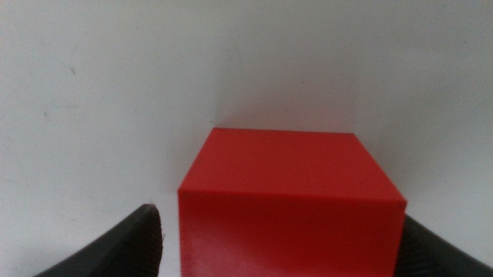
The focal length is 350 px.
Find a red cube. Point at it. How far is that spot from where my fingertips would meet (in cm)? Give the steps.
Where the fingertips would meet: pixel (266, 230), depth ≈ 11.9 cm
Red cube: pixel (291, 202), depth ≈ 8.9 cm
Ahead = object depth − fingertip depth = 8.9 − 11.9 = -3.0 cm
Right of the fingertips ≈ 0.5 cm
Down from the fingertips ≈ -1.5 cm
Straight-line distance = √(ahead² + right² + down²) = √((-3.0)² + 0.5² + (-1.5)²) = 3.4 cm
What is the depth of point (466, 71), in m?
0.122
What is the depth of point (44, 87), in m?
0.129
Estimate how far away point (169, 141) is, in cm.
13.3
